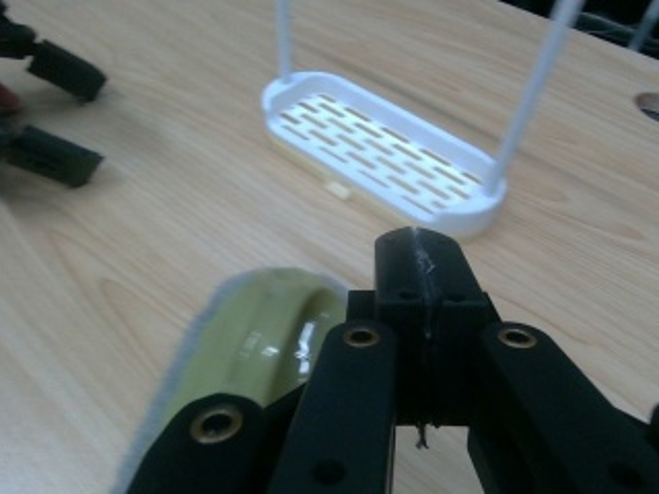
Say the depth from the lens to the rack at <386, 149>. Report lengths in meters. ~0.285m.
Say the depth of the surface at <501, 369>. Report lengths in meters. ~0.065m.
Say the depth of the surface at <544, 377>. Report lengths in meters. ~0.062m.
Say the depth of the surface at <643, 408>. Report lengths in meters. ~0.193m.
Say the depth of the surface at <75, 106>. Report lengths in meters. ~0.325m.
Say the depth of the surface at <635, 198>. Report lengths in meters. ~0.280m.
